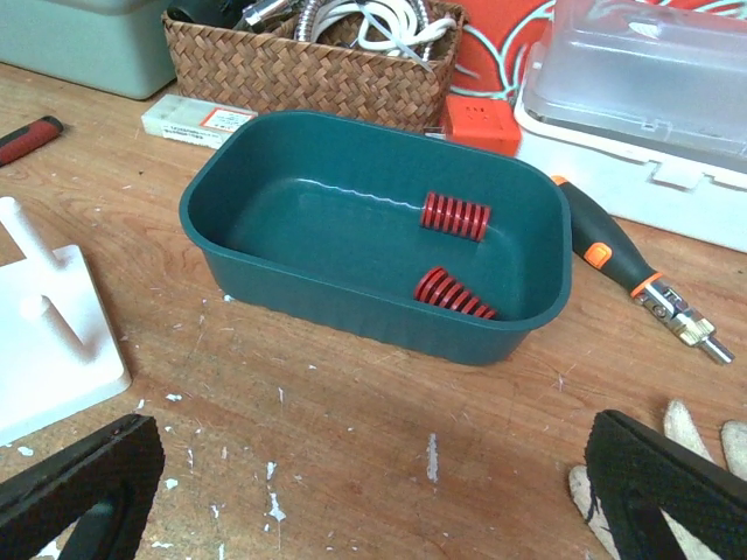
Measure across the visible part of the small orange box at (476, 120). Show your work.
Actual span: about 6.6 cm
Endpoints: (445, 112), (521, 132)
Apparent span = sqrt((521 - 445)^2 + (132 - 112)^2) = 79 px
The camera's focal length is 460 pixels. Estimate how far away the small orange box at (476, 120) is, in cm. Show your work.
Depth = focal length * actual span / apparent span = 460 * 6.6 / 79 = 38.4 cm
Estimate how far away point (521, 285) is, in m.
0.338
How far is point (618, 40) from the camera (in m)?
0.328
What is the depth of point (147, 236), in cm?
34.6
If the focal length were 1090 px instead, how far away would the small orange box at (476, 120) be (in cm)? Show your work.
Depth = focal length * actual span / apparent span = 1090 * 6.6 / 79 = 91.1 cm
